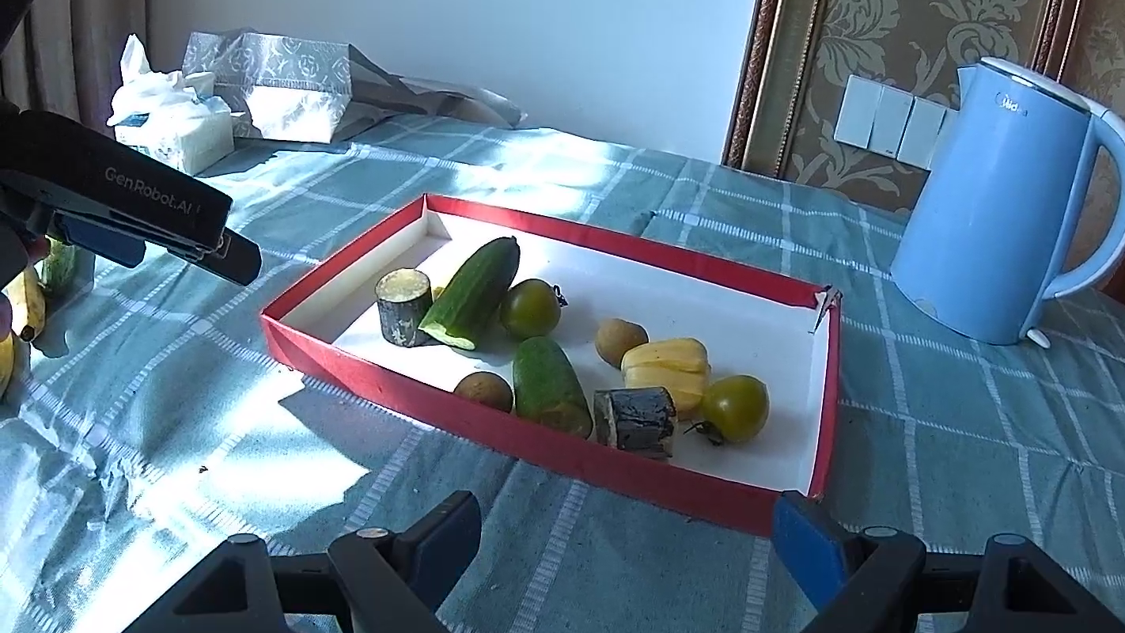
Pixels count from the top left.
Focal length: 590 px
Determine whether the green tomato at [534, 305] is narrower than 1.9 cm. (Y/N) N
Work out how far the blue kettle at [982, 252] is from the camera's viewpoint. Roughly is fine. 42 cm, roughly.
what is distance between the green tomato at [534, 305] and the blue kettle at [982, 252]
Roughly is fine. Roughly 36 cm in a straight line.
